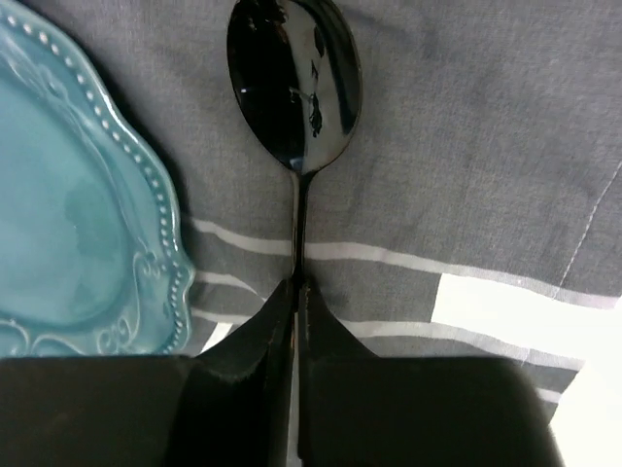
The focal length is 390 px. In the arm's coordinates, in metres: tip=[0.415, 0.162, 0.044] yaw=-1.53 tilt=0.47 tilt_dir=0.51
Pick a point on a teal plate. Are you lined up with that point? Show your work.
Teal plate: pixel (98, 272)
Spot straight below the gripper: (303, 276)
Gap right in the image ≈ -0.097 m
Gap up in the image ≈ -0.008 m
Image right, in the arm's axes = (cos(yaw), sin(yaw)) = (cos(-1.53), sin(-1.53)) = (0.041, -0.999)
Image up, in the arm's axes = (-sin(yaw), cos(yaw)) = (0.999, 0.041)
Move = gap right · image right + gap up · image up = -0.097 · (0.041, -0.999) + (-0.008) · (0.999, 0.041) = (-0.012, 0.097) m
Target = tip + move = (0.415, 0.162) + (-0.012, 0.097) = (0.403, 0.259) m
Length of the move = √((-0.012)² + 0.097²) = 0.098 m
Lined up (within 0.02 m)? 0.098 ≥ 0.02, so no
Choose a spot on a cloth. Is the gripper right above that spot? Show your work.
Cloth: pixel (465, 219)
Spot straight below the gripper: (303, 276)
Gap right in the image ≈ 0.057 m
Gap up in the image ≈ 0.031 m
Image right, in the arm's axes = (cos(yaw), sin(yaw)) = (cos(-1.53), sin(-1.53)) = (0.041, -0.999)
Image up, in the arm's axes = (-sin(yaw), cos(yaw)) = (0.999, 0.041)
Move = gap right · image right + gap up · image up = 0.057 · (0.041, -0.999) + 0.031 · (0.999, 0.041) = (0.033, -0.056) m
Target = tip + move = (0.415, 0.162) + (0.033, -0.056) = (0.448, 0.106) m
Length of the move = √(0.033² + (-0.056)²) = 0.065 m
Lined up (within 0.02 m)? 0.065 ≥ 0.02, so no
